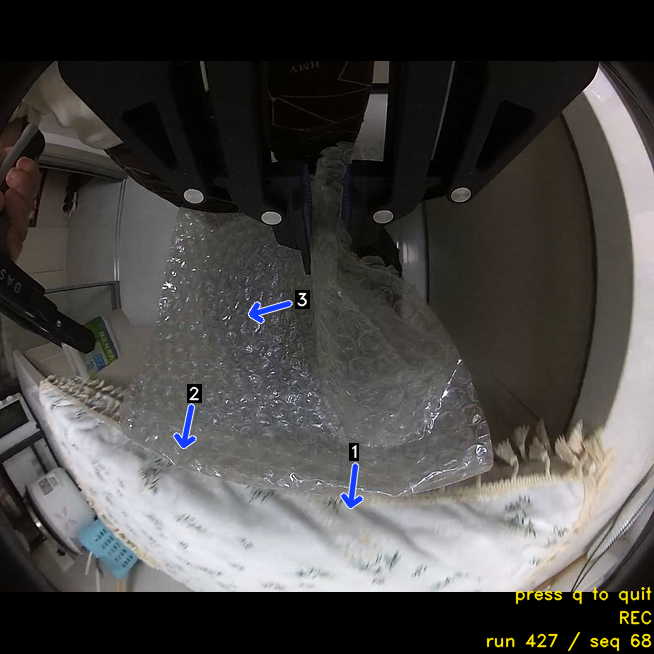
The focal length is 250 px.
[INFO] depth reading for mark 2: 12.6 cm
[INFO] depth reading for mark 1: 14.3 cm
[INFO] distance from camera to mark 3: 12.7 cm
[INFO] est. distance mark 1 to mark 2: 12.0 cm
